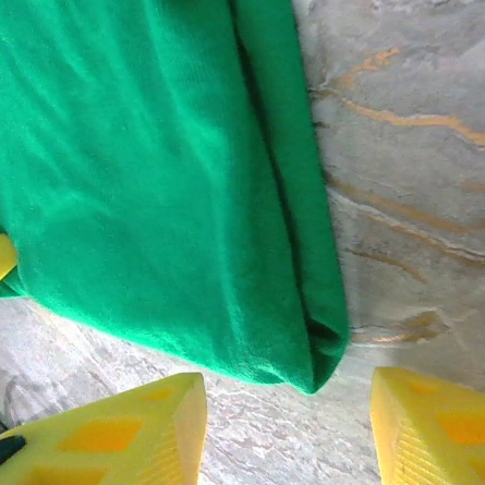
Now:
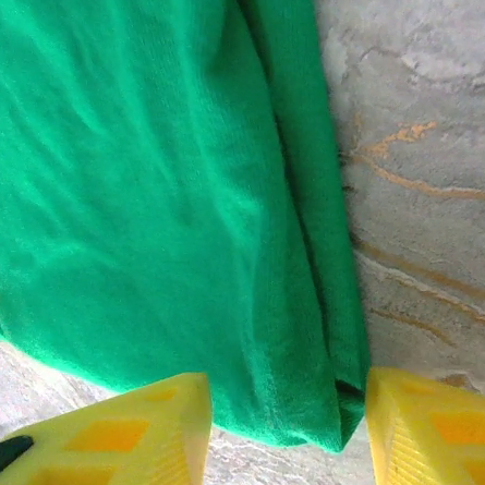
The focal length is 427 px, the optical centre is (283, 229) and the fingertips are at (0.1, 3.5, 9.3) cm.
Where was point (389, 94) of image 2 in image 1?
[354, 21]
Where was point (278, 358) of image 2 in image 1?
[245, 289]
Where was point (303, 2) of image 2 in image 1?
out of view
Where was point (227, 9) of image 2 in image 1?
out of view
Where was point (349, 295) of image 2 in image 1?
[320, 232]
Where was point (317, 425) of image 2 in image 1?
[285, 360]
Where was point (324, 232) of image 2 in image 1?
[293, 168]
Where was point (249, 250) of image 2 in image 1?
[218, 184]
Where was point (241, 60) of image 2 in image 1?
out of view
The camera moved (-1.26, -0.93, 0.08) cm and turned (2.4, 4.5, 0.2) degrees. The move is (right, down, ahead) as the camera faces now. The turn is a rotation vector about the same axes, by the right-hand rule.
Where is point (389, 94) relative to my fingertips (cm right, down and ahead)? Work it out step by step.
In image 1: (354, 21)
Lens distortion: small
Without the rotation = (354, 21) rotated by (-2.4, -4.5, -0.2) degrees = (318, 44)
Parallax in x = 318 - 389 = -71 px
Pixels from centre = 318 - 283 = 35 px
Depth = (focal length * move right - pixels from centre * move ahead) / parallax = (427 * (-1.26) - 35 * 0.08) / (-71) = (-538.02 - 2.8) / (-71) = -540.82 / (-71) = 7.6 cm
Right of the camera = (x - centre x) * depth / focal length = (389 - 283) * 7.6 / 427 = 1.9 cm
Down from the camera = (y - centre y) * depth / focal length = (94 - 229) * 7.6 / 427 = -2.4 cm
Offset = (right, down, depth) - fingertips = (1.9, -2.4, 7.6) - (0.1, 3.5, 9.3) = (1.8, -5.9, -1.7) cm
Would the fingertips close on that exact spot? no
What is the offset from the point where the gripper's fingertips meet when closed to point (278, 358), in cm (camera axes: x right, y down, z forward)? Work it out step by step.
In image 1: (245, 289)
Lens distortion: small
Without the rotation = (245, 289) rotated by (-2.4, -4.5, -0.2) degrees = (211, 308)
Parallax in x = 211 - 278 = -67 px
Pixels from centre = 211 - 283 = -72 px
Depth = (focal length * move right - pixels from centre * move ahead) / parallax = (427 * (-1.26) - (-72) * 0.08) / (-67) = (-538.02 - (-5.76)) / (-67) = -532.26 / (-67) = 7.9 cm
Right of the camera = (x - centre x) * depth / focal length = (278 - 283) * 7.9 / 427 = -0.1 cm
Down from the camera = (y - centre y) * depth / focal length = (358 - 229) * 7.9 / 427 = 2.4 cm
Offset = (right, down, depth) - fingertips = (-0.1, 2.4, 7.9) - (0.1, 3.5, 9.3) = (-0.2, -1.1, -1.4) cm
Would the fingertips close on that exact spot? maybe
